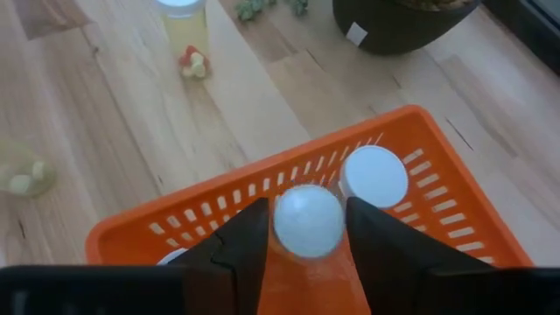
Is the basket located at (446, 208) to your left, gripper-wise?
Nope
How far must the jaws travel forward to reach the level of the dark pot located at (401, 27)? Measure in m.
0.102
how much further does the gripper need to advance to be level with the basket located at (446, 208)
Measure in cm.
2.5
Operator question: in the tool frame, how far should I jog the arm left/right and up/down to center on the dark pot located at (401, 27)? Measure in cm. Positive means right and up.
[6.6, 7.1]
